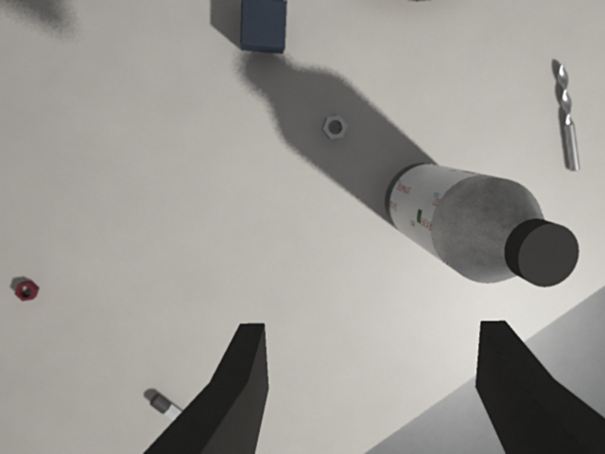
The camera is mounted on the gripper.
**how far away is the nut at (339,132) from the cube at (263,26)**
~9.1 centimeters.

**How far is the cube at (263,26) from where the picture was taken?**
~32.5 centimeters.

**Which is further off, the bottle at (480,225) or the surface at (36,305)?**
The surface at (36,305).

**i need the depth for the nut at (339,132)**
~36.4 centimeters.

